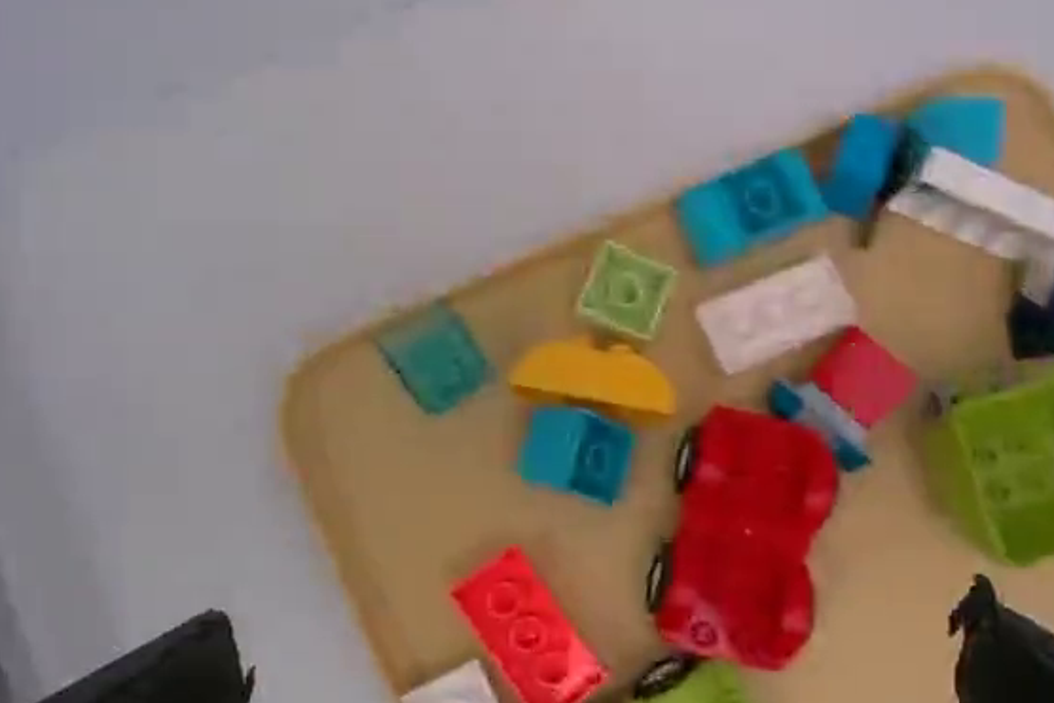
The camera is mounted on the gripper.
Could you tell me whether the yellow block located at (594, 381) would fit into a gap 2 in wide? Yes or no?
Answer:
Yes.
